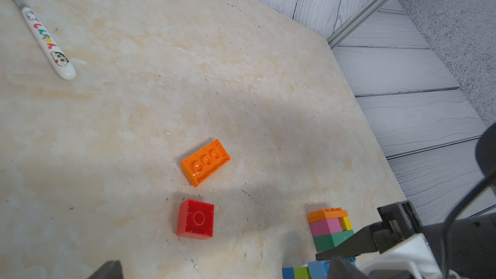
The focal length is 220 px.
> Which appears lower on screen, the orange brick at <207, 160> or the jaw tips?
The jaw tips
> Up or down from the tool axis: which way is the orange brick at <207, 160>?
Down
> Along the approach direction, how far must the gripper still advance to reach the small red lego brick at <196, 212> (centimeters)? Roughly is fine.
11 cm
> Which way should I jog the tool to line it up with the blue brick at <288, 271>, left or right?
Right
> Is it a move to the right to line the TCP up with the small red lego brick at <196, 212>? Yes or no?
No
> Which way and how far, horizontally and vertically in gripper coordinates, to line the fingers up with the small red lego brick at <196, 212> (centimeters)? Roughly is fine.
Left 2 cm and down 7 cm
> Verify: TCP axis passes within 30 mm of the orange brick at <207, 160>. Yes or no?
No
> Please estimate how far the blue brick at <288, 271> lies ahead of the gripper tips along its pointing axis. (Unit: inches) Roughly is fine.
4 in
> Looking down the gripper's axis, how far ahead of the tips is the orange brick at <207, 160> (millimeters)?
169 mm
